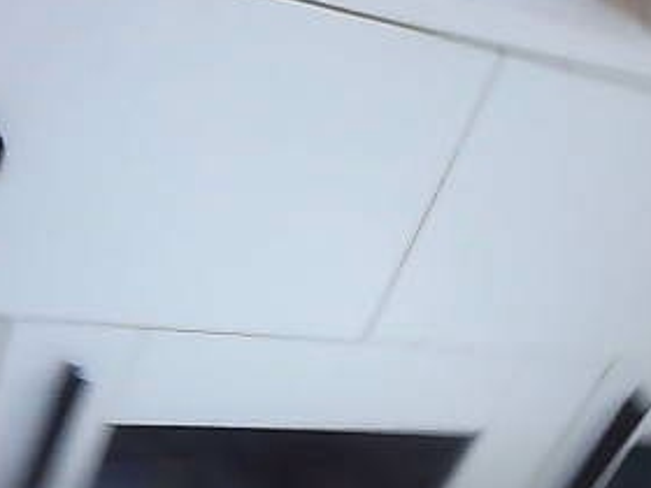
I want to know how far point 442,277 is from the camera. Tell me briefly. The estimated depth of point 442,277 from the camera is 60.7 centimetres.
I want to know how far point 175,305 is from the camera. Tell me briefly. The estimated depth of point 175,305 from the camera is 55.1 centimetres.
I want to know how far point 466,456 is from the camera. Tell me briefly. The estimated depth of point 466,456 from the camera is 72.1 centimetres.
I want to know how far point 319,456 is from the camera. Tell me briefly. The estimated depth of point 319,456 from the camera is 66.7 centimetres.
I want to know how far point 496,472 is from the camera. Tell me briefly. The estimated depth of point 496,472 from the camera is 74.4 centimetres.
I want to know how far point 633,231 is from the camera. Tell me briefly. The estimated depth of point 633,231 from the camera is 64.0 centimetres.
